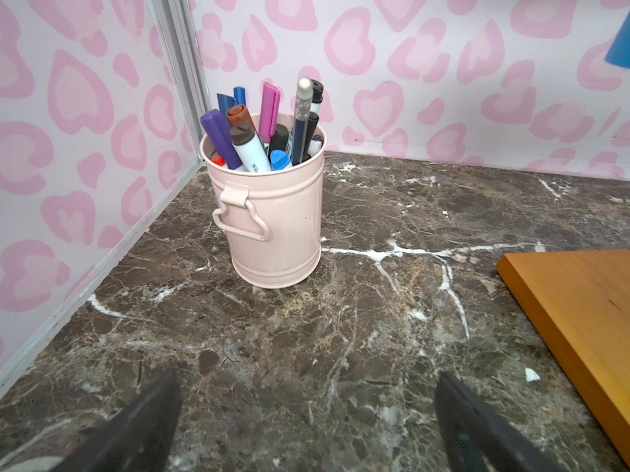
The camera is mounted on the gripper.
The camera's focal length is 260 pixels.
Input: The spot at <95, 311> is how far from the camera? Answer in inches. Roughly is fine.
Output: Around 9 inches
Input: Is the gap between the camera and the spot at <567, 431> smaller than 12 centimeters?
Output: Nope
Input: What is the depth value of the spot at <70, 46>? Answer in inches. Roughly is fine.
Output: Around 10 inches
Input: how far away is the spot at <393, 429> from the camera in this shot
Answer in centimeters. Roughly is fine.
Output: Around 17 centimeters
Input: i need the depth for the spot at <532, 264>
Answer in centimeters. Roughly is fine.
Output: Around 24 centimeters
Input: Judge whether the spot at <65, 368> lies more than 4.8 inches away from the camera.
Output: Yep
